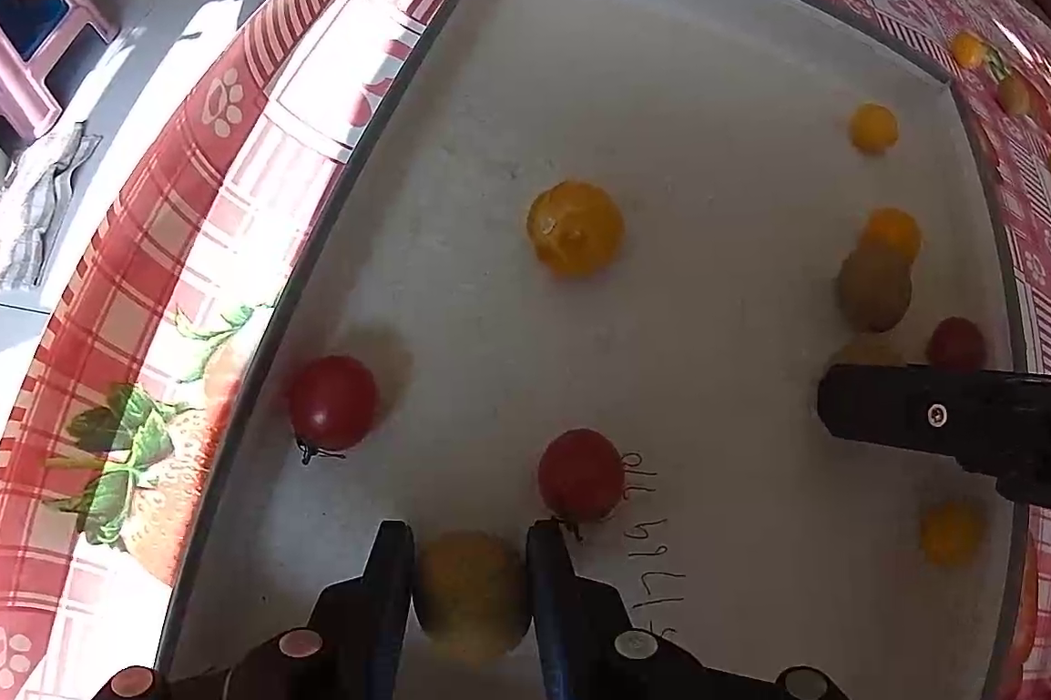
**Could you estimate how far the red cherry tomato at column 579, row 471 is from the camera?
A) 12 centimetres
B) 53 centimetres
C) 25 centimetres
D) 6 centimetres**
A)

**Find the true width of the red cherry tomato at column 579, row 471.
A) 4 centimetres
B) 2 centimetres
C) 16 centimetres
D) 8 centimetres**
B)

**camera to the white tray distance pls
A) 6 centimetres
B) 10 centimetres
C) 18 centimetres
D) 31 centimetres**
C)

